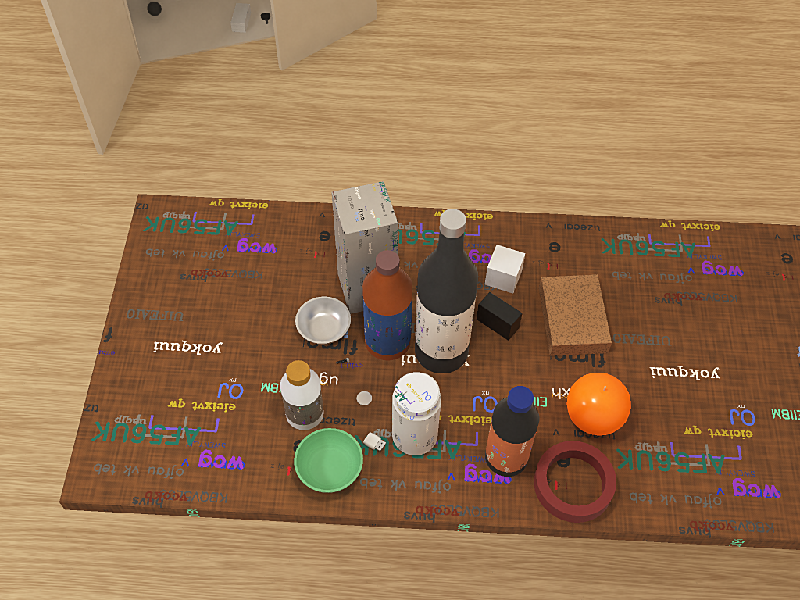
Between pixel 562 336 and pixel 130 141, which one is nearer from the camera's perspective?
pixel 562 336

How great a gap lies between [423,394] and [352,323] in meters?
0.241

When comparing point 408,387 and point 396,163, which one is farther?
point 396,163

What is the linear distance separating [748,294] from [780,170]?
1198mm

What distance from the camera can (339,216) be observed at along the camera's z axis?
127.2 cm

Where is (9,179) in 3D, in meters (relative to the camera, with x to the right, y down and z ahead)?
(-0.982, -0.304, 2.465)

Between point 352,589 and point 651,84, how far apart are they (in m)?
1.580

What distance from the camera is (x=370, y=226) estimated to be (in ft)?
4.146

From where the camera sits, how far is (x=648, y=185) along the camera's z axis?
2472 millimetres

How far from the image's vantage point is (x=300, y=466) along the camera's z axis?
4.170 feet

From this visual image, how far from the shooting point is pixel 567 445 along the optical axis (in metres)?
1.282

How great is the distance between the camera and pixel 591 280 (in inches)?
55.85

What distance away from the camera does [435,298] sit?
121.4 cm

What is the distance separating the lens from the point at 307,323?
4.597 feet

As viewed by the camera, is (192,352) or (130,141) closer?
(192,352)

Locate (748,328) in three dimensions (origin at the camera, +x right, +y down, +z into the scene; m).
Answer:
(0.502, 0.041, 1.411)

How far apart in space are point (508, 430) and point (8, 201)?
5.612 ft
